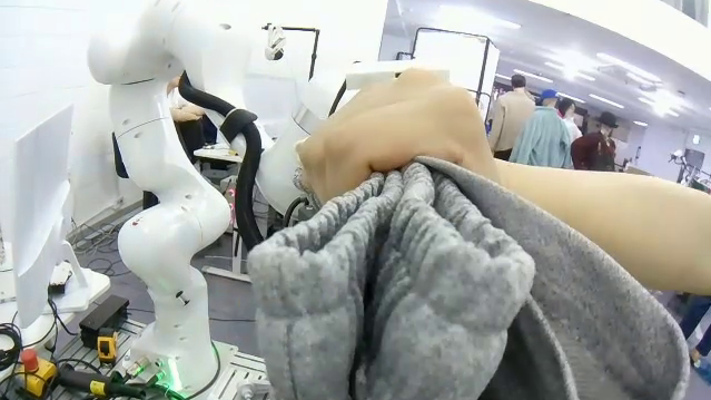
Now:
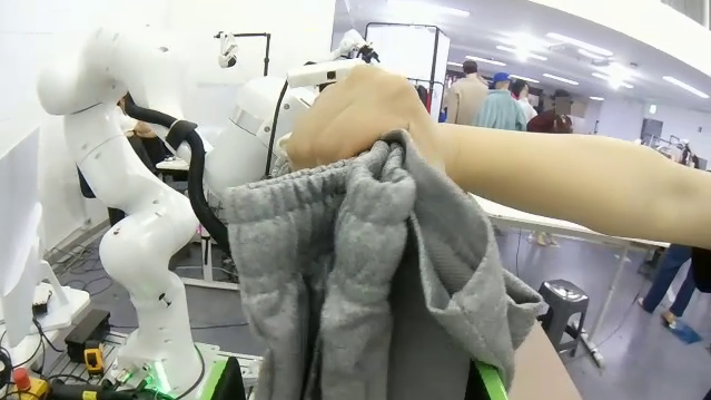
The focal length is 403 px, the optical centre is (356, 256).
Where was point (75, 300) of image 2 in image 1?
[94, 284]
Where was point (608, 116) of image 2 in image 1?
[650, 143]
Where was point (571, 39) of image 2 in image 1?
[621, 61]
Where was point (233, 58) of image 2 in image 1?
[279, 51]
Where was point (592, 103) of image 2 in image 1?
[636, 127]
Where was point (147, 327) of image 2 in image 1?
[163, 322]
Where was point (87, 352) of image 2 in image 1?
[100, 340]
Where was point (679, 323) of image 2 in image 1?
[703, 362]
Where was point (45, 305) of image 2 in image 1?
[62, 286]
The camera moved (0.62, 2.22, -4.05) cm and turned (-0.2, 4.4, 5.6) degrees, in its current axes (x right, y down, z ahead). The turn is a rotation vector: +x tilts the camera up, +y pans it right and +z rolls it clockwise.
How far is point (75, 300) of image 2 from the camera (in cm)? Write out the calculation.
Same point in image 1: (94, 284)
Lens distortion: too large to triangulate
Estimated depth ~ 88.8 cm
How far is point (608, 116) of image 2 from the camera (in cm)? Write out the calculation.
Same point in image 1: (650, 143)
Lens distortion: too large to triangulate
Estimated depth ~ 583.2 cm
